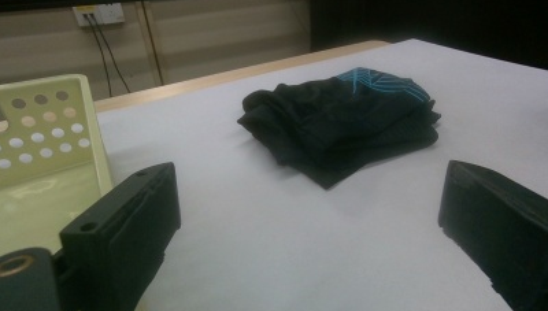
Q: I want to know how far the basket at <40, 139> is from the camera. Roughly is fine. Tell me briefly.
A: About 26 cm.
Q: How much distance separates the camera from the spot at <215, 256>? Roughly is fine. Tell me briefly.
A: About 20 cm from the camera.
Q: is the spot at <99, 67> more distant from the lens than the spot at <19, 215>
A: yes
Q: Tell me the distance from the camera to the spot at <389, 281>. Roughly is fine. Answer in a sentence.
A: Its depth is about 18 cm.
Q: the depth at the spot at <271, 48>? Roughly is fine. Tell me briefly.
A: 174 cm.
